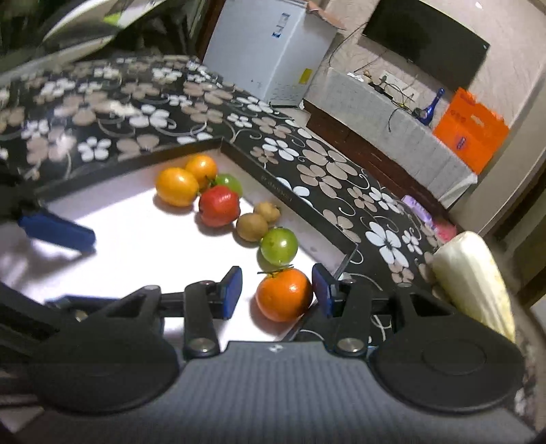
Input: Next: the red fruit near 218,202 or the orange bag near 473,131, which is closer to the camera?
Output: The red fruit
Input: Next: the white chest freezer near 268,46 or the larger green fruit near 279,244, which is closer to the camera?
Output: The larger green fruit
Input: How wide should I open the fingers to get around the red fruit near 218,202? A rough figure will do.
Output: 3 cm
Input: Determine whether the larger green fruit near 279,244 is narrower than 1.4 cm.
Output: No
